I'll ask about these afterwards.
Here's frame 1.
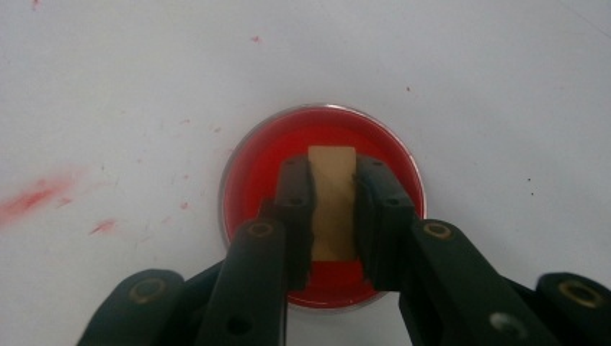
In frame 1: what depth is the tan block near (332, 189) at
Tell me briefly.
Roughly 0.097 m from the viewpoint.
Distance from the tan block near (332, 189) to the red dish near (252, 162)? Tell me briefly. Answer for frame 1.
~0.039 m
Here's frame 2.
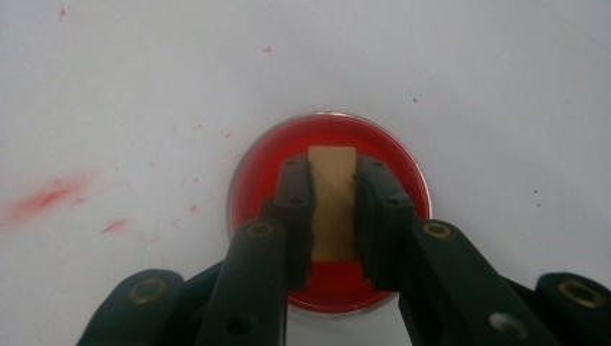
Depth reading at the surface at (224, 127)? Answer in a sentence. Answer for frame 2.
The camera is 0.142 m from the surface at (224, 127).
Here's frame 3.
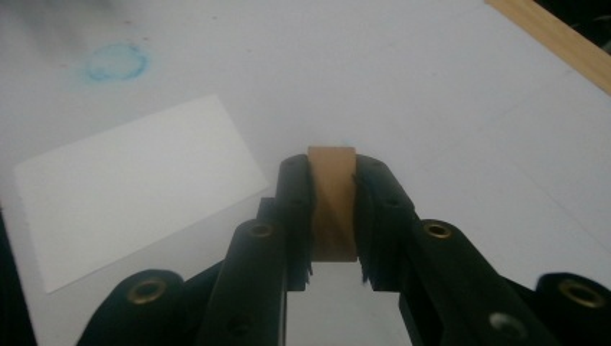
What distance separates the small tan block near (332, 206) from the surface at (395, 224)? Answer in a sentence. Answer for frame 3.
I get 0.026 m.
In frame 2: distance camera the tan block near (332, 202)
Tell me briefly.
Around 0.097 m.
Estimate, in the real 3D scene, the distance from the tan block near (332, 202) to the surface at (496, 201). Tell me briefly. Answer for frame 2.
About 0.090 m.
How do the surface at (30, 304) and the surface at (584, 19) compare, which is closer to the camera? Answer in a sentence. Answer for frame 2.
The surface at (30, 304) is closest.
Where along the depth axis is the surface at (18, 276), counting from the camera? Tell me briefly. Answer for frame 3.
Somewhere near 0.187 m.
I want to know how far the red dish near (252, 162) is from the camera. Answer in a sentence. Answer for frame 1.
It's roughly 0.122 m from the lens.
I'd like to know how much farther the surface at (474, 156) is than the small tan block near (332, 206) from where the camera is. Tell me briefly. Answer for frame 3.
Approximately 0.163 m.
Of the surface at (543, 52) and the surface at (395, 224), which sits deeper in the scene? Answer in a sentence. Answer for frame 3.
The surface at (543, 52) sits farther back.
